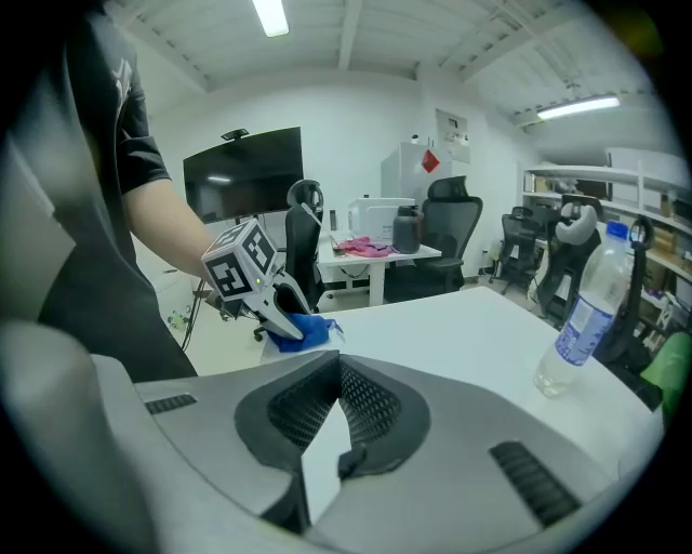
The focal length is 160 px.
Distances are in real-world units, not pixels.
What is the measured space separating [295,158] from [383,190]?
0.934m

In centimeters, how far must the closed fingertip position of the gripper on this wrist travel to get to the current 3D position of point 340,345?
17.6

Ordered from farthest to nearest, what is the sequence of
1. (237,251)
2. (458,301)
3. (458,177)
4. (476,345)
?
(458,177) > (458,301) > (476,345) > (237,251)

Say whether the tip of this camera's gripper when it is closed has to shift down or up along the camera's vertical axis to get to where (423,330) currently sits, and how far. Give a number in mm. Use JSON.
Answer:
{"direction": "down", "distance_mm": 60}

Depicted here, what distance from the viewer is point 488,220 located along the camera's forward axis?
180.8 centimetres

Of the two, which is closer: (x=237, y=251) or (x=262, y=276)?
(x=237, y=251)

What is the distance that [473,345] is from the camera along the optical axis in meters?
0.229

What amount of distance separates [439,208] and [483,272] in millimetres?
1899

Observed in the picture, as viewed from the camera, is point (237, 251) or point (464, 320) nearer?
point (237, 251)

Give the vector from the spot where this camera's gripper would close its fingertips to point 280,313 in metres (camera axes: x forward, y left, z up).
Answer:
(0.129, 0.092, -0.011)

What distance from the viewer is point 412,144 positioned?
1061 mm

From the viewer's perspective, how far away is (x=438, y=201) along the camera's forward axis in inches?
42.36

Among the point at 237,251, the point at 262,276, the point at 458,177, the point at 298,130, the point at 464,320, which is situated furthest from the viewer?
the point at 298,130

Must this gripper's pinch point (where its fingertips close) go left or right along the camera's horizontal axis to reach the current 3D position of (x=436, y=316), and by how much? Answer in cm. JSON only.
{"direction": "right", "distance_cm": 20.5}

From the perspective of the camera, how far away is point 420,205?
1.246 metres

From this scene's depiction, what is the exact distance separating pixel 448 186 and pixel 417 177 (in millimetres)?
303

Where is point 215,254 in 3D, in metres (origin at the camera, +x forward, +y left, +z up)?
(0.155, 0.146, 0.019)

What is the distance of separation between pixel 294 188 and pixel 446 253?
1059 mm

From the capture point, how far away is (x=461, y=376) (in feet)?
0.600

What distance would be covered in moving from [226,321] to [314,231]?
1.383 m

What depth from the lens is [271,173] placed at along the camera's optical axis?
1.168m

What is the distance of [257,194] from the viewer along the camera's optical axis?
3.978 ft

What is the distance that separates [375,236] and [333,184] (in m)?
1.146

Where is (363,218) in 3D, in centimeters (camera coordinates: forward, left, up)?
(79.1, -9.4, 26.9)

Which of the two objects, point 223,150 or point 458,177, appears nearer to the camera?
point 458,177

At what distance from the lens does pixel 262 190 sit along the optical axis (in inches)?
47.51

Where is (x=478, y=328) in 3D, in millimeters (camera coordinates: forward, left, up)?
(264, -269, -115)
